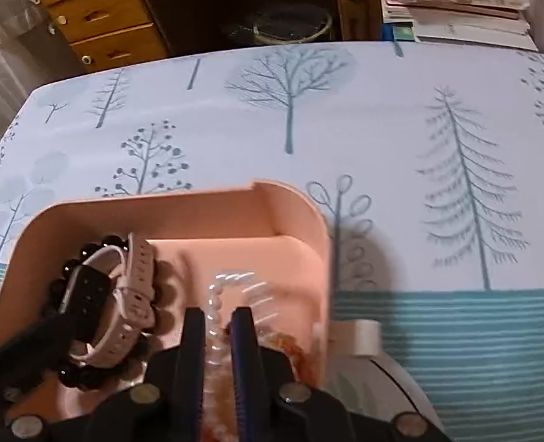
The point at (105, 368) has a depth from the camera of 17.4 cm.
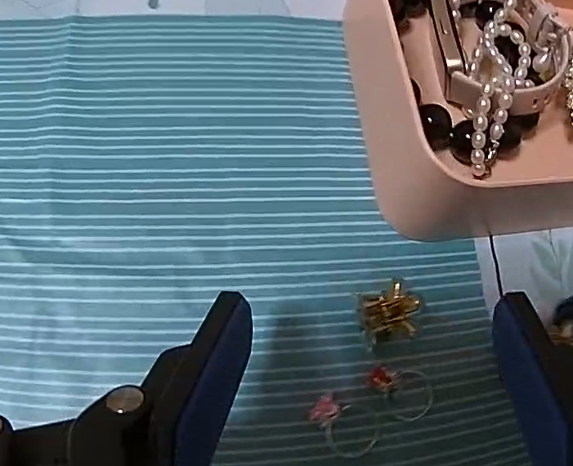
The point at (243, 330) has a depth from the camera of 11.9 cm.
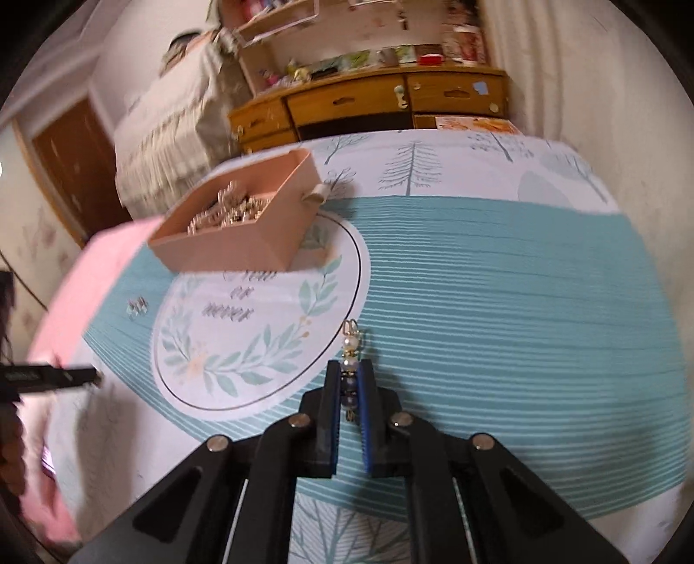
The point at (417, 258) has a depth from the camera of 17.2 cm.
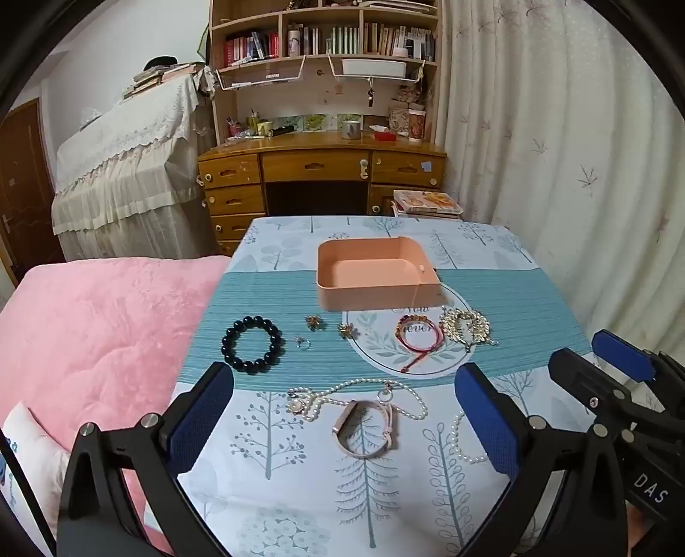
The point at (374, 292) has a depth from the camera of 36.8 cm.
